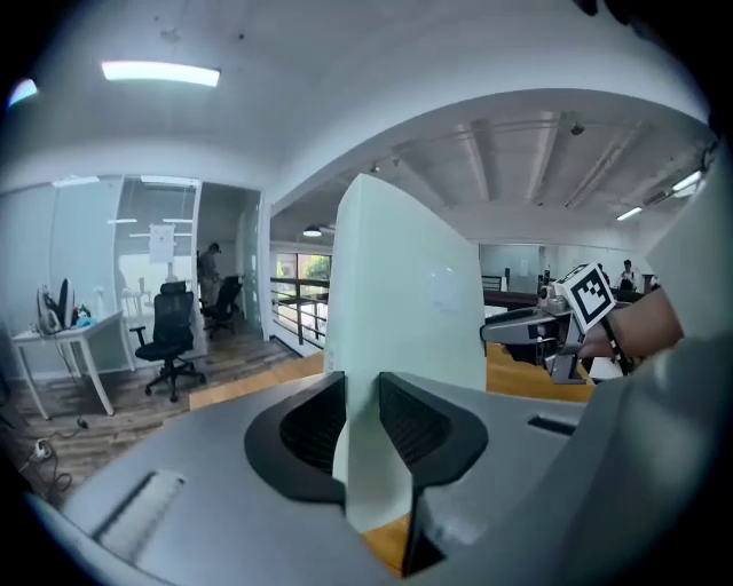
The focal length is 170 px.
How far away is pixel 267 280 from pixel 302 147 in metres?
1.961

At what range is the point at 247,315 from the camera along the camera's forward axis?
3059 millimetres

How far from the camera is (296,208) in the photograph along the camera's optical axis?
5186 millimetres

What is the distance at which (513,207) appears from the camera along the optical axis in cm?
437.5

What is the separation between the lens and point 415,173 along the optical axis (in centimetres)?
374.4

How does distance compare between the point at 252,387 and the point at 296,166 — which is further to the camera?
the point at 296,166

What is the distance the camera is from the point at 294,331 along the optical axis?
246.0 cm

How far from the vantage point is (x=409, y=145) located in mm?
2573

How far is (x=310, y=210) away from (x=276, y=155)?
133.39 inches

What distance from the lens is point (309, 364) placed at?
569 millimetres

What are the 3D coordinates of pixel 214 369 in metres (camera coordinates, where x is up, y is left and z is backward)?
(-0.915, 1.711, -1.532)

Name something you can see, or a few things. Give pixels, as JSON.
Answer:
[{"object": "slab", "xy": [400, 286]}]

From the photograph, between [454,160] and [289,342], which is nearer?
[289,342]

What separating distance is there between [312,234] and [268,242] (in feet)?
8.172

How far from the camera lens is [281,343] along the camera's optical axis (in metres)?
2.395

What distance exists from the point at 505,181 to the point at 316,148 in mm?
5010

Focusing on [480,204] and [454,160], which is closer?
[454,160]

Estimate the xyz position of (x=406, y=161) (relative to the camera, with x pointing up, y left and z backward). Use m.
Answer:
(2.890, -0.968, -3.307)
